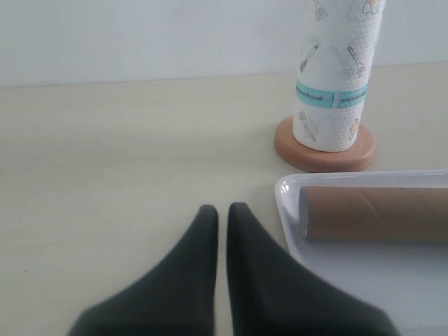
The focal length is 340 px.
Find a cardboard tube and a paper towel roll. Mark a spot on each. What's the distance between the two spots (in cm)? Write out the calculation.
Cardboard tube: at (337, 213), depth ≈ 30.7 cm
Paper towel roll: at (339, 31), depth ≈ 33.6 cm
Gap across the image ≈ 17.1 cm
Depth gap = 33.6 − 30.7 = 2.9 cm
Distance = √(gap across the image² + depth gap²) = √(17.1² + 2.9²) = 17.3 cm
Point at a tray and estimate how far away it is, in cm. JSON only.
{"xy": [400, 278], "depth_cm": 30.1}
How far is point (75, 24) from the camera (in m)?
0.592
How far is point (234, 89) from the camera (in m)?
0.631
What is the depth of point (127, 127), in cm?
52.4
